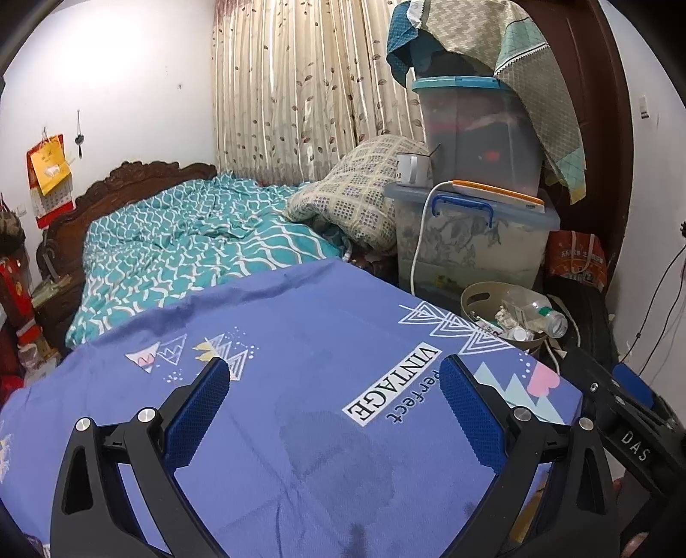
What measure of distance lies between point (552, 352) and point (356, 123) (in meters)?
1.379

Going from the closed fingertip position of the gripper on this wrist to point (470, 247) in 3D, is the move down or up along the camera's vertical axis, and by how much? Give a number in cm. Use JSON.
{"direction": "up", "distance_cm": 13.5}

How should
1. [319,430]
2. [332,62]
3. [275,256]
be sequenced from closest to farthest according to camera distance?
[319,430] → [275,256] → [332,62]

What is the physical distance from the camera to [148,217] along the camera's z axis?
144.7 cm

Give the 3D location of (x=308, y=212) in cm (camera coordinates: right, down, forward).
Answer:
(-9.2, -24.6, 83.0)

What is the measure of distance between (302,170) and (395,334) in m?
1.511

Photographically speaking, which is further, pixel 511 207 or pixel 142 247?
pixel 142 247

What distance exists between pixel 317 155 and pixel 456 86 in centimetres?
121.1

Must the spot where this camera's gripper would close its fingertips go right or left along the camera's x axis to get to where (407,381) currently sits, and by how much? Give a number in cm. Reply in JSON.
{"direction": "right", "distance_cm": 9.3}

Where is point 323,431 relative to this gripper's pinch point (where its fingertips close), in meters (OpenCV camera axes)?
(-0.014, 0.127, 0.136)

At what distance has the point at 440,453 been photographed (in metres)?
0.223

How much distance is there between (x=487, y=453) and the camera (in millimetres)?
62

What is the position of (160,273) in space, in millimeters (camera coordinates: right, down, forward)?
(-630, -54, 794)

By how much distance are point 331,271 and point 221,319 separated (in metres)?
0.276

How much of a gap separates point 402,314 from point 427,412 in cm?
21.1

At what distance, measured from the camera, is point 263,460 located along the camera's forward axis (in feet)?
0.764

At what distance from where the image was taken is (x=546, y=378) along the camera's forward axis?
27.1cm

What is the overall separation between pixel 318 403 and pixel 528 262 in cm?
55.8

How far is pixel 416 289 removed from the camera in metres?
0.742

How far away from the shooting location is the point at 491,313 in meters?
0.542

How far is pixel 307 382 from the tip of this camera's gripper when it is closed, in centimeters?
23.1

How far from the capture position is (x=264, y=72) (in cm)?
137.4

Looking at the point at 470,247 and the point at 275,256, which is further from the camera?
the point at 275,256

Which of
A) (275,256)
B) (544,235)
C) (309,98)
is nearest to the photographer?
(544,235)

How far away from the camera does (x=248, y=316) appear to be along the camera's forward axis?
1.634 feet

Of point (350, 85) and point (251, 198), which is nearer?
point (350, 85)

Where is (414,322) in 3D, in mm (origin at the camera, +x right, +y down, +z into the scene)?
(133, 58, 434)
